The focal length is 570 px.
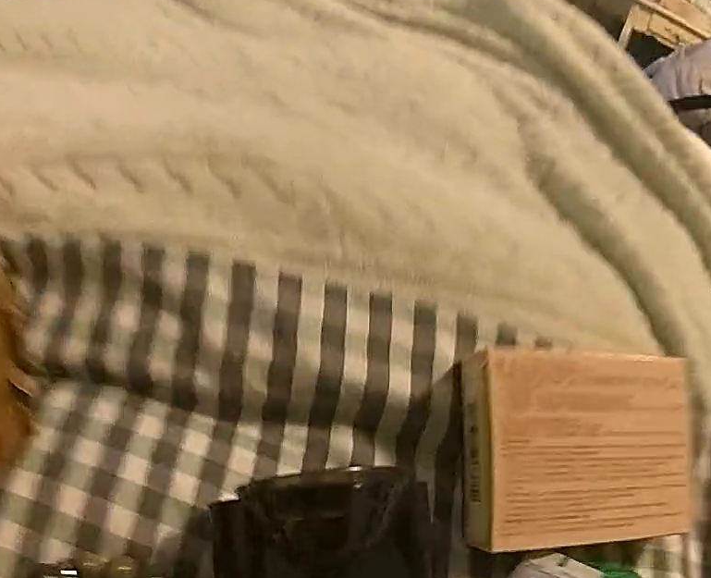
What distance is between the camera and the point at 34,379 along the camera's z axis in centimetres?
19.9

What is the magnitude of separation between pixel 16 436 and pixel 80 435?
0.085 feet

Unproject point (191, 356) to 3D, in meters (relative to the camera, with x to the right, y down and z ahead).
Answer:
(-0.062, 0.025, 0.208)

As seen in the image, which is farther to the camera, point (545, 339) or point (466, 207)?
point (466, 207)

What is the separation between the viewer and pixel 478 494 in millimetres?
192

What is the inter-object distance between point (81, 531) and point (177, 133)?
195 mm

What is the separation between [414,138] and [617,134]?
0.596 ft

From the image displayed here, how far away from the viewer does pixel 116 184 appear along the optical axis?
0.809ft

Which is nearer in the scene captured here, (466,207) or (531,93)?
(466,207)

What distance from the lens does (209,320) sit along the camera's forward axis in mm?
212

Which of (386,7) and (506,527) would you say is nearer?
(506,527)

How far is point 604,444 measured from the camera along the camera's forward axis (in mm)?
198

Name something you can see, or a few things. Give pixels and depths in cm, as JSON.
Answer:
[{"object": "black case", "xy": [321, 553], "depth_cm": 15.6}]

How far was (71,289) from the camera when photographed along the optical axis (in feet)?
0.710

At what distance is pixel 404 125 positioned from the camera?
0.368 metres

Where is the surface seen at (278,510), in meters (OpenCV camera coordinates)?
(-0.021, 0.065, 0.157)

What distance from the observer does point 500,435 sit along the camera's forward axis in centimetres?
19.1

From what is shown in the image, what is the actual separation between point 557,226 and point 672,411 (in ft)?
0.450
